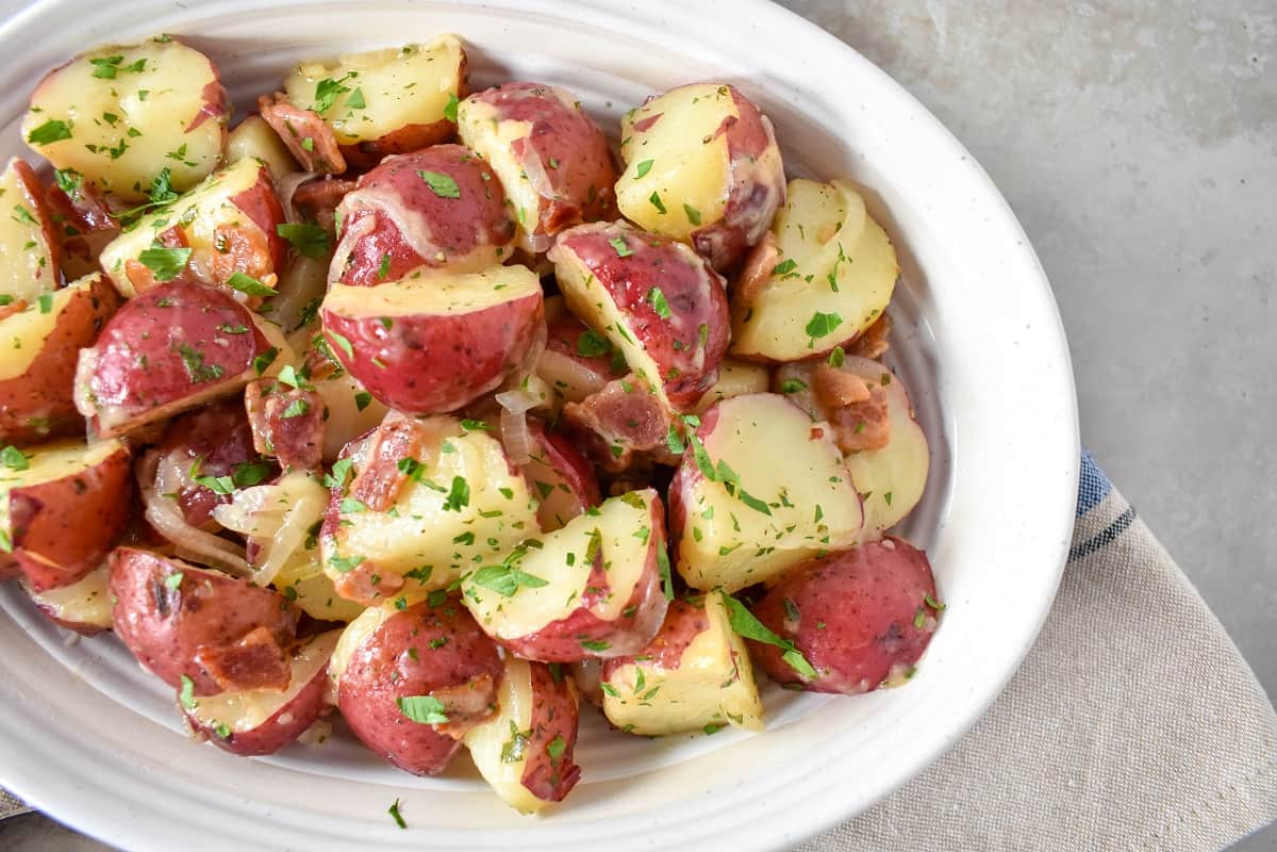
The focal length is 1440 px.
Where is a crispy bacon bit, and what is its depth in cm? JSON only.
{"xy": [248, 661], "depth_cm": 30.3}
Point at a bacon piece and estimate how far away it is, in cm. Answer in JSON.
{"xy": [301, 132], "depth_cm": 32.1}
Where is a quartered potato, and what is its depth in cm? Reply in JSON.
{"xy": [132, 117], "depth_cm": 31.6}
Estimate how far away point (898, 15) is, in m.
0.420
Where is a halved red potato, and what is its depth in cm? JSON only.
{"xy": [435, 334], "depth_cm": 28.5}
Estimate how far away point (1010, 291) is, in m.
0.323
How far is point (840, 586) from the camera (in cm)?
31.7
